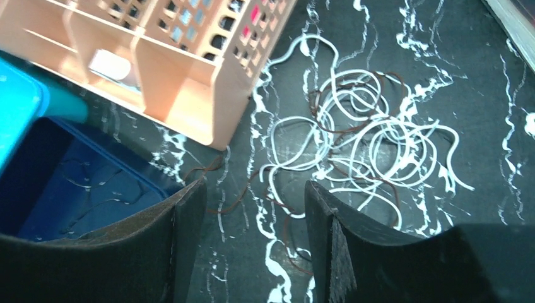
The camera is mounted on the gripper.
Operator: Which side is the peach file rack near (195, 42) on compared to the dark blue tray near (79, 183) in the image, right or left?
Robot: right
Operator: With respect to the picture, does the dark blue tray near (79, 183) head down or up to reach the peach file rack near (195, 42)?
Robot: up
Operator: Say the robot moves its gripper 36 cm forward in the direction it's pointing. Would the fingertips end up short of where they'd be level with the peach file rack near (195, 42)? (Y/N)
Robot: N
